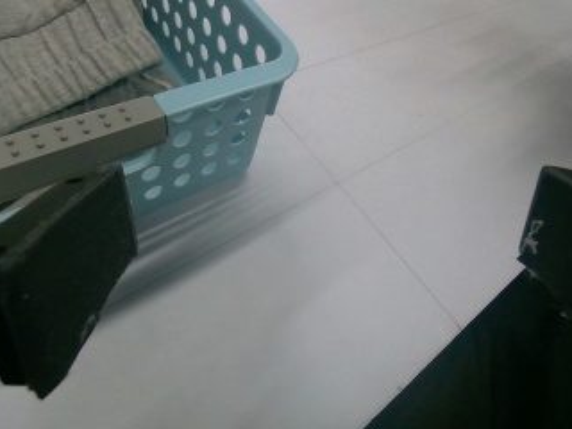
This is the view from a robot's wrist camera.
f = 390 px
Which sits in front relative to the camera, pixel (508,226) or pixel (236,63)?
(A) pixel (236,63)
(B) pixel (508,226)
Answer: (A) pixel (236,63)
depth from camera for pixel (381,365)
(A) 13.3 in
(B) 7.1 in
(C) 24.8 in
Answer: (B) 7.1 in
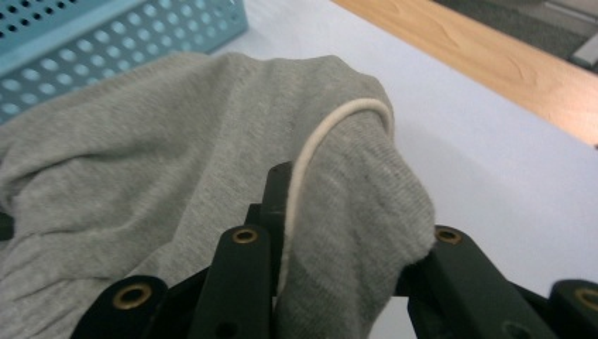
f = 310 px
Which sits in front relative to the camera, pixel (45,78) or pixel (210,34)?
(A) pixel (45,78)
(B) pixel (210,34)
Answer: (A) pixel (45,78)
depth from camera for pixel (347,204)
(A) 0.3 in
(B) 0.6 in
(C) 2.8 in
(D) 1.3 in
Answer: (C) 2.8 in
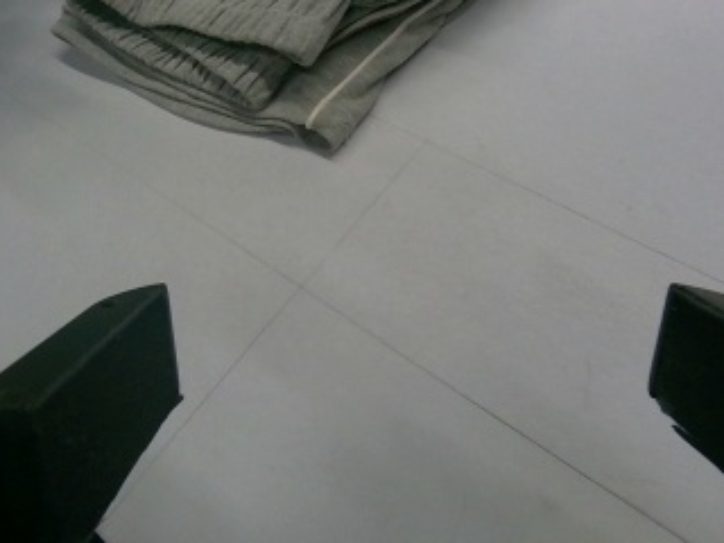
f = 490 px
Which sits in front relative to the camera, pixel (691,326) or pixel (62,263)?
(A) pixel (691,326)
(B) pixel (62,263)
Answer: (A) pixel (691,326)
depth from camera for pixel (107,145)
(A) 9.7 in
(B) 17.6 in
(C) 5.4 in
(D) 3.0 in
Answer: (A) 9.7 in
